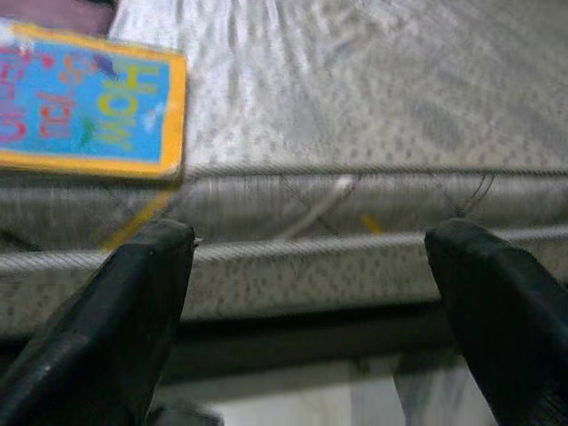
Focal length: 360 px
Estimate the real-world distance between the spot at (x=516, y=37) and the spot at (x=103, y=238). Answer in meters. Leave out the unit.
0.721
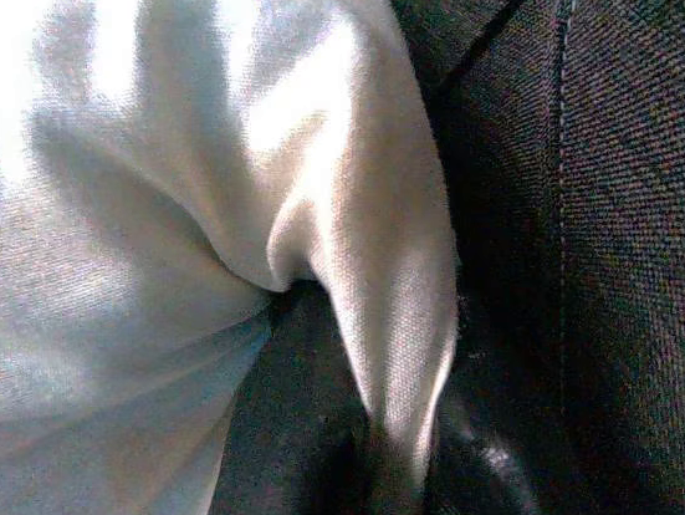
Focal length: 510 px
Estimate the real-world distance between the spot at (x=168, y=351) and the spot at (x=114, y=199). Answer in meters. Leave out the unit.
0.025
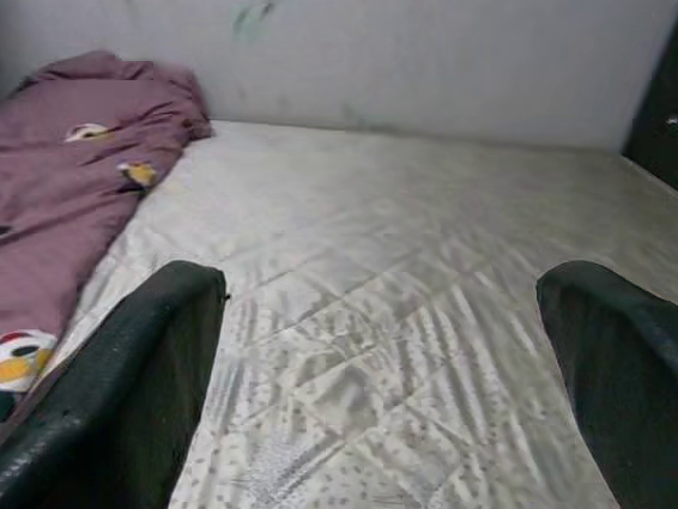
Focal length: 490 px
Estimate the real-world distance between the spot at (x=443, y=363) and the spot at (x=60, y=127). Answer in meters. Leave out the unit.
0.943
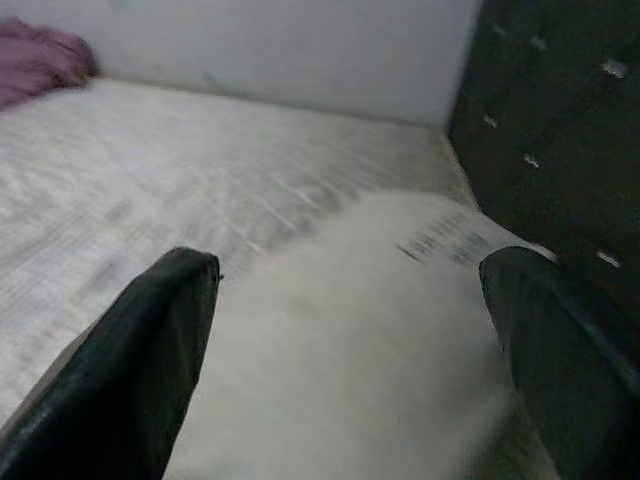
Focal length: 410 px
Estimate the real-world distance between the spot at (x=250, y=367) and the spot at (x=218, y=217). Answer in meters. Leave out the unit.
0.488
